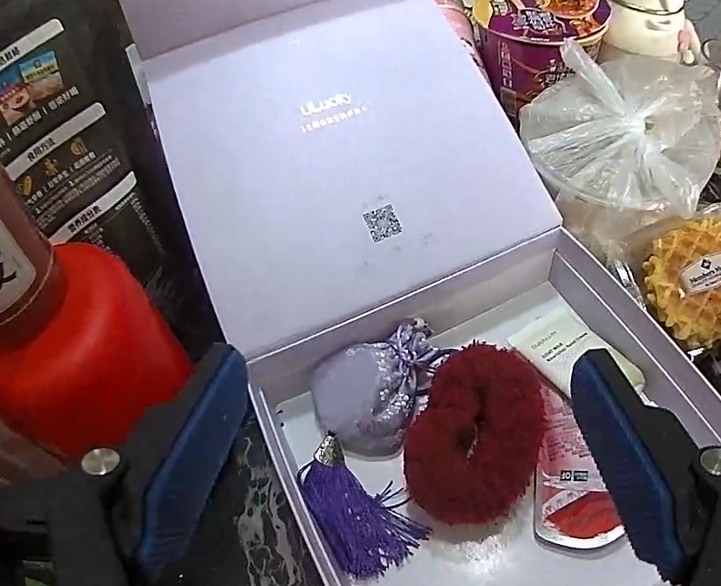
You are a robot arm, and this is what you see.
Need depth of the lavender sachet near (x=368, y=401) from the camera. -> About 303 millimetres from the camera.
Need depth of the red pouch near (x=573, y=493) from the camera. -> About 271 millimetres from the camera.
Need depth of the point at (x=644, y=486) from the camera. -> About 75 millimetres from the camera.
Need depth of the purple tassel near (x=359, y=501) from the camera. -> About 297 millimetres from the camera.
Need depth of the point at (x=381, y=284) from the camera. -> About 315 millimetres from the camera.
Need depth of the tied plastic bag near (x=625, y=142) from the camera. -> About 312 millimetres from the camera.
